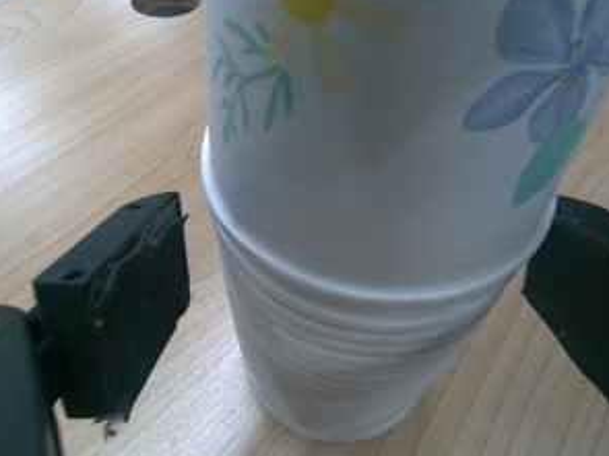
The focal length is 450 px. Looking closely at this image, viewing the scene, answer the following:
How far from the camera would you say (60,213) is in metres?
0.212

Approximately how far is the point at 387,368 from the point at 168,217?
0.187 feet

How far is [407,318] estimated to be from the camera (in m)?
0.071

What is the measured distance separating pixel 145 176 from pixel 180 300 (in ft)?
0.464

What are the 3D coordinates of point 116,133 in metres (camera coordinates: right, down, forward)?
(-0.100, -0.051, 0.244)

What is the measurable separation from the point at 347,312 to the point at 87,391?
0.044m

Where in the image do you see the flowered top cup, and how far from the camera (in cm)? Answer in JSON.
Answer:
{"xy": [378, 133], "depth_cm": 5.0}

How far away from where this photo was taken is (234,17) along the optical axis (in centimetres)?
5.1

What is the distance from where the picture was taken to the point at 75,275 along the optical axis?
0.234 ft

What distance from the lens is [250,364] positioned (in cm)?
13.5

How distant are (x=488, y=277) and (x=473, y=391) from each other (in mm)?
117

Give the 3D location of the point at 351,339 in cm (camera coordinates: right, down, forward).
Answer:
(0.8, 1.9, 7.6)

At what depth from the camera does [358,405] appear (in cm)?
12.1

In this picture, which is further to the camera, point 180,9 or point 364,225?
point 180,9

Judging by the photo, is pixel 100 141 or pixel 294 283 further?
pixel 100 141

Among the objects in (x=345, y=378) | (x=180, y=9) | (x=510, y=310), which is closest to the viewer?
(x=345, y=378)

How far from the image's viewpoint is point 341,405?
121mm

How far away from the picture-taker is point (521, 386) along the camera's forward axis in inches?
6.67
